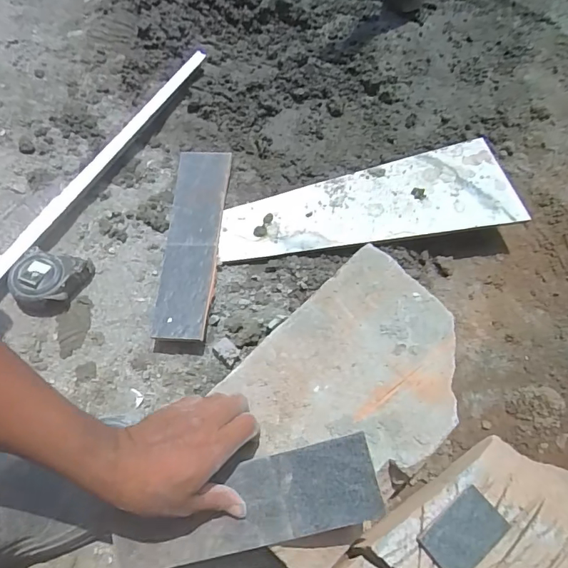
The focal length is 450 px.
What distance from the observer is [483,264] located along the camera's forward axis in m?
0.615

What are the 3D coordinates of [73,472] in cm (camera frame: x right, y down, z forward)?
(-14.7, 13.2, 31.7)

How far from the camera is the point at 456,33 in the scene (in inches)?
31.73

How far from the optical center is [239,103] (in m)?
0.712

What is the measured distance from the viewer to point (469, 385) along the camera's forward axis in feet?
1.761

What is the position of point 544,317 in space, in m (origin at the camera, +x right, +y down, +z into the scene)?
(0.338, 0.043, 0.587)

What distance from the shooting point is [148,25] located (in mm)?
772

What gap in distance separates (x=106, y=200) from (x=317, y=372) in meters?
0.393

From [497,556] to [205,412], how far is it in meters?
0.284

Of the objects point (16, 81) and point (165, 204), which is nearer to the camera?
point (165, 204)

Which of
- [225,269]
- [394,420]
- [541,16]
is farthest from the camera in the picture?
[541,16]

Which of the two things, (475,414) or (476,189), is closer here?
(475,414)

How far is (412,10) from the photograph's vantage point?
80.9 centimetres

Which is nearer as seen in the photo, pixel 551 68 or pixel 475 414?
pixel 475 414

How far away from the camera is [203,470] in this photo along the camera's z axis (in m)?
0.355

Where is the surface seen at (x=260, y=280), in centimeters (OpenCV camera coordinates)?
(-3.0, -0.4, 58.3)

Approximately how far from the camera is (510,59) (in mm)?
768

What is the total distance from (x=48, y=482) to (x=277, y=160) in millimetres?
494

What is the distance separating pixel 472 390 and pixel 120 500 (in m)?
0.398

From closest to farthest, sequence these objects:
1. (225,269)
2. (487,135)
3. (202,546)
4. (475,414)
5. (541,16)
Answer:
(202,546) < (475,414) < (225,269) < (487,135) < (541,16)

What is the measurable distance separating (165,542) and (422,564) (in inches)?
9.00

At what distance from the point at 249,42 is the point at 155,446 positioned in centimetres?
69.3

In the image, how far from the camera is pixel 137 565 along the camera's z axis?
40.7cm
